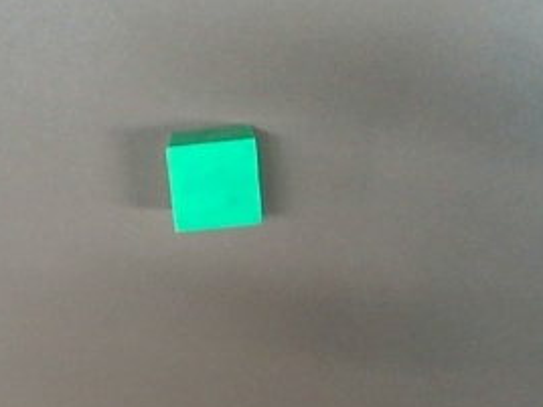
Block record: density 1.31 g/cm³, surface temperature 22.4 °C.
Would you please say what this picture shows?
The picture shows a single bright green block on a plain grey surface.
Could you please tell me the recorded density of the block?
1.31 g/cm³
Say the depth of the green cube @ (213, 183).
0.311m.
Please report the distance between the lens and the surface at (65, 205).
0.344m.
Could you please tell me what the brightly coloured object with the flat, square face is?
A green cube or block
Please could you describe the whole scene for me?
A bright green block sits on a plain grey surface, a little left of the middle of the view. Soft shadows fall on the surface on either side of it, and nothing else is in sight.
